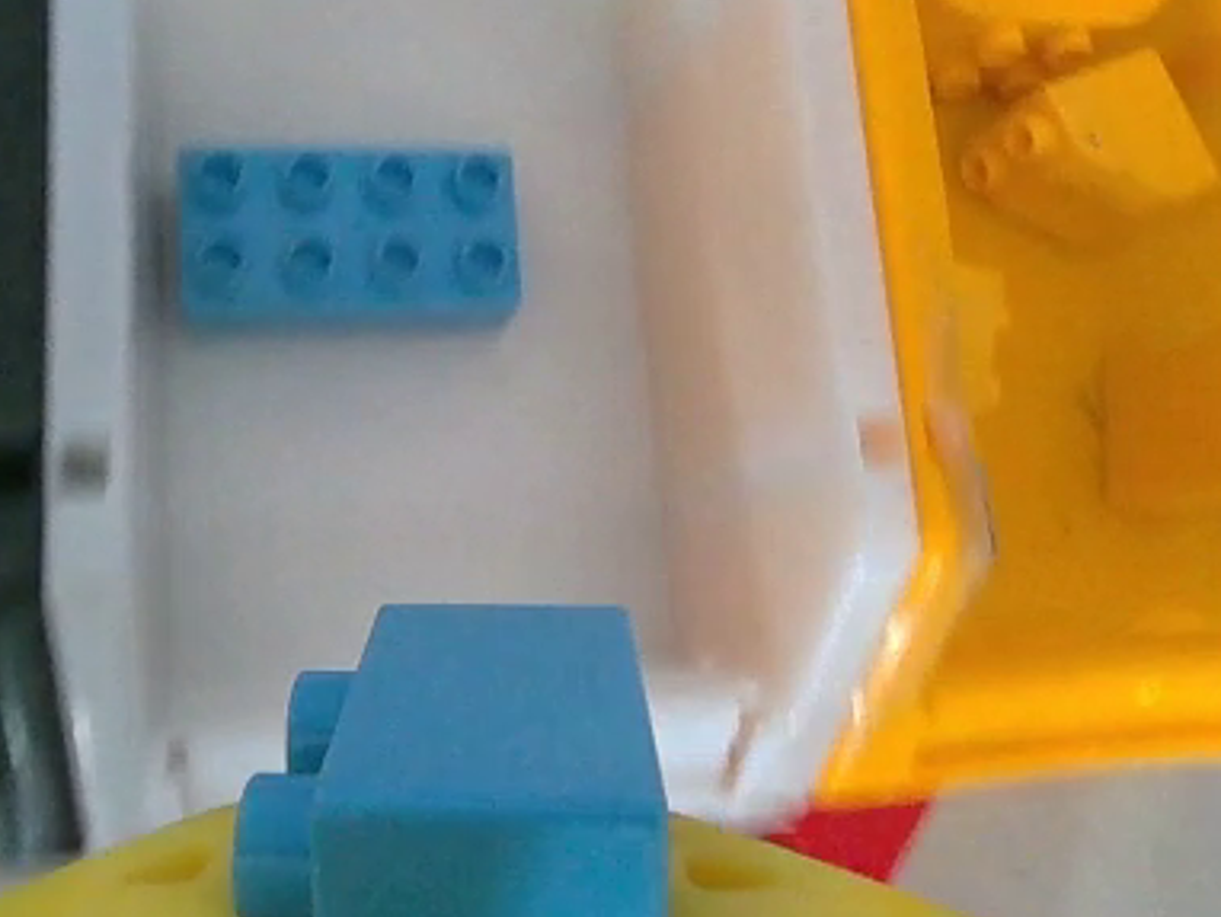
Moving the blue lego @ (295, 238) horizontally to reach the yellow-orange bin @ (1161, 1): right or left?

right

Is the blue lego @ (295, 238) narrow enough to fit between fingers that open to 3 in? Answer yes or no.

yes

Down or up in the picture: which way must the yellow-orange bin @ (1161, 1) go to end up at the blue lego @ (295, 238)?

down

